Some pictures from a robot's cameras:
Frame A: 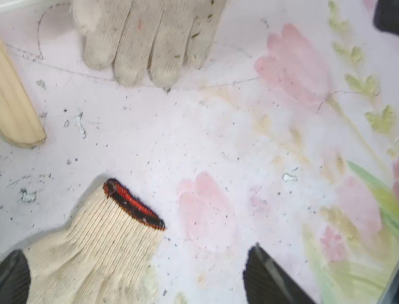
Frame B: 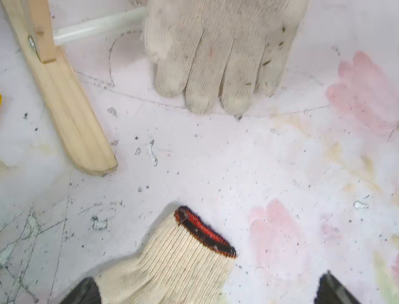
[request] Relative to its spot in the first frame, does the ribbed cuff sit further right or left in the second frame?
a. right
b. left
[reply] a
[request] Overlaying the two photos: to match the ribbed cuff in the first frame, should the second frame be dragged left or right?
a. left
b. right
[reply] a
